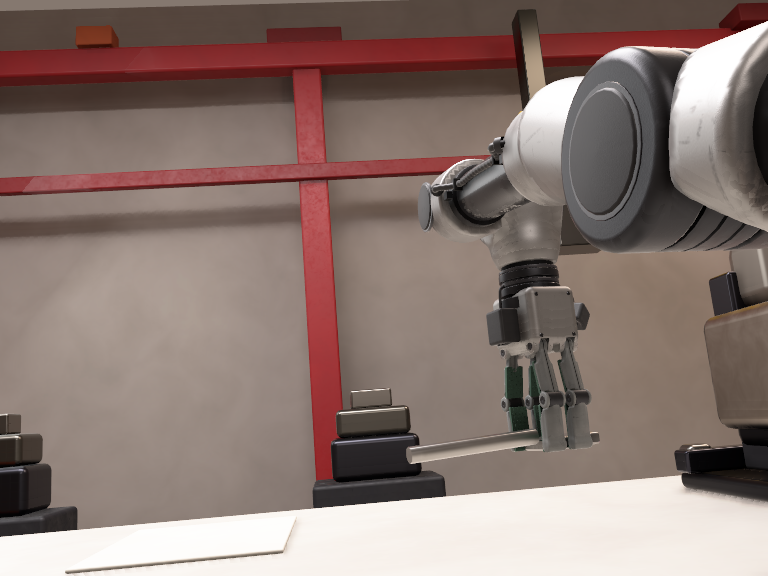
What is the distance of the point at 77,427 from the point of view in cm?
416.4

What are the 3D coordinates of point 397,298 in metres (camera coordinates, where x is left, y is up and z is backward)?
(-0.088, -0.069, -4.467)

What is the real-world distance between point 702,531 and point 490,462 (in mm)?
3324

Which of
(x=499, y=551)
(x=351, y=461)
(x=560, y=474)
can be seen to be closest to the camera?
(x=499, y=551)

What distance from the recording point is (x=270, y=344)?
14.265 feet

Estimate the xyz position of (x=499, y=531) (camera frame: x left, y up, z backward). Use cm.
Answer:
(-20.4, -43.0, -120.7)

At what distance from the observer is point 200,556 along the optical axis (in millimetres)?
1152

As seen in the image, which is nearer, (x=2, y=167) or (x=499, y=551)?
(x=499, y=551)

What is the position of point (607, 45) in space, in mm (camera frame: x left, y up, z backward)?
(-1477, 1603, -4518)

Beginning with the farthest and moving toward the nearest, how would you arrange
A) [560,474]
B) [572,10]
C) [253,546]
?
[572,10]
[560,474]
[253,546]

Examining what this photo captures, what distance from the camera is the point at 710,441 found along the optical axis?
443.1 centimetres

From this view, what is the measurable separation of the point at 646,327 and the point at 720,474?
3271 mm

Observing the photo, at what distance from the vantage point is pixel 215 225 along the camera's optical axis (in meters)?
4.475

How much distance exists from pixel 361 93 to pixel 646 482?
360.1cm

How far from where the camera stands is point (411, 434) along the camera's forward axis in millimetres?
2907

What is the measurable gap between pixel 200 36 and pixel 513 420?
4.642 metres

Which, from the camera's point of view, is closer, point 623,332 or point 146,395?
point 146,395

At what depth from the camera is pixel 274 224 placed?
177.35 inches

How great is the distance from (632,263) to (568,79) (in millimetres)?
4450

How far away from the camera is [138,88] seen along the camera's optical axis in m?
4.623

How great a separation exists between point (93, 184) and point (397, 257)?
1922 mm

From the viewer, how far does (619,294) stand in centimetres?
458.2

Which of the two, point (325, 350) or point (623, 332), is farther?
point (623, 332)
